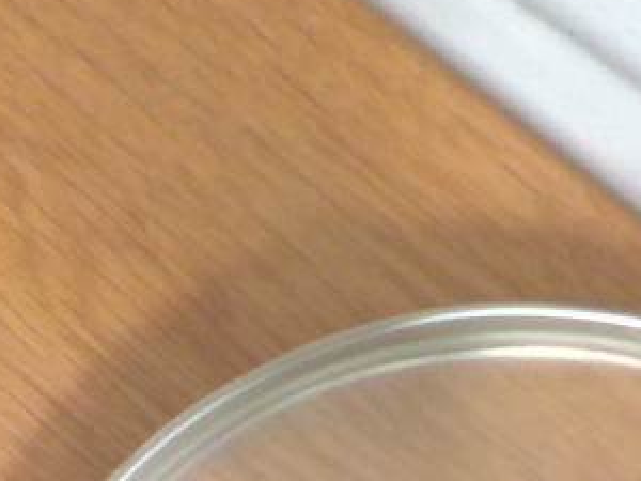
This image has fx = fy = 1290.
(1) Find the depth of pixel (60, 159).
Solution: 8.6 inches
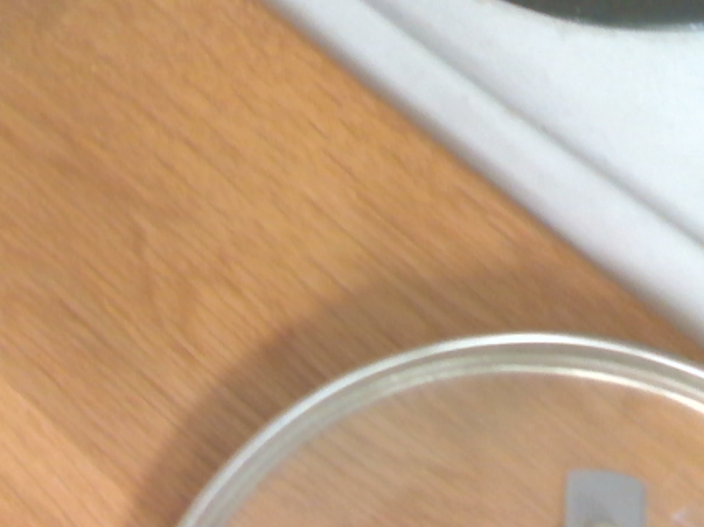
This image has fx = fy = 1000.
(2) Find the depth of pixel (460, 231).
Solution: 9.0 inches
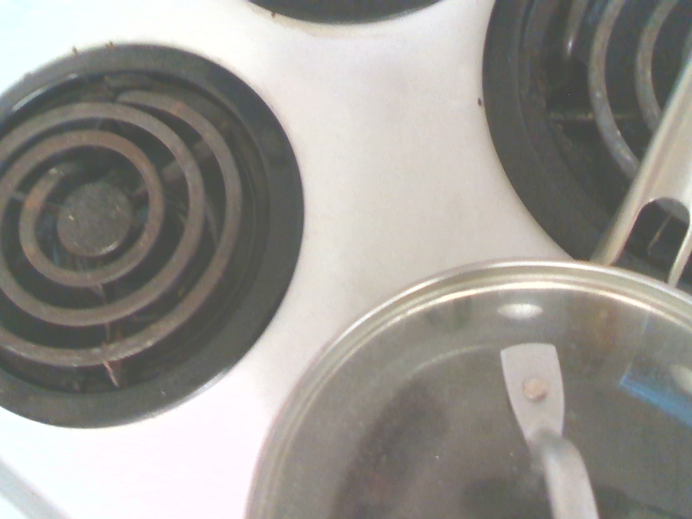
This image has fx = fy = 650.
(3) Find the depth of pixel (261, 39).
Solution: 13.5 inches
